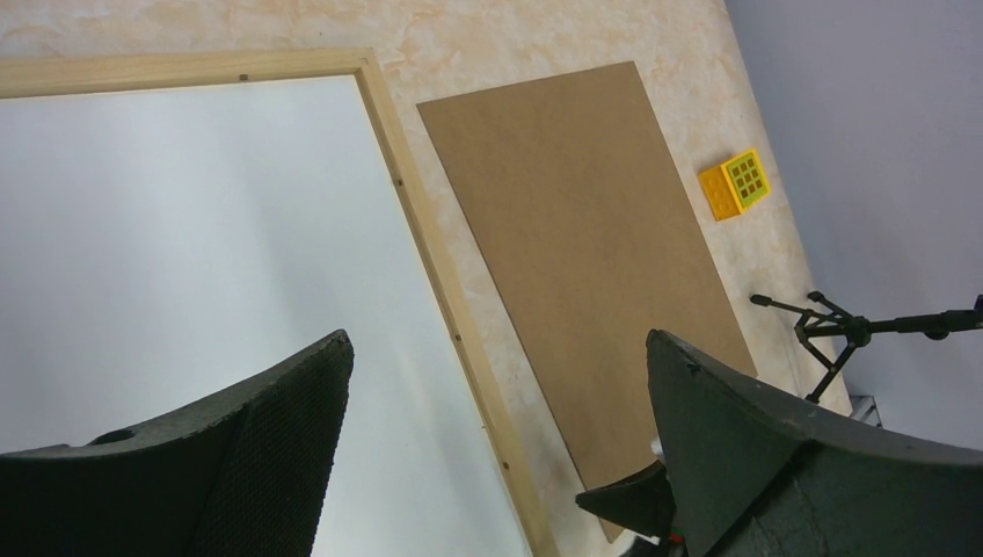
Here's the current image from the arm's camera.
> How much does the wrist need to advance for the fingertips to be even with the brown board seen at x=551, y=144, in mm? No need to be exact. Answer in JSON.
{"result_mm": 325}
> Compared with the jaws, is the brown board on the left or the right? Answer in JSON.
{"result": "right"}
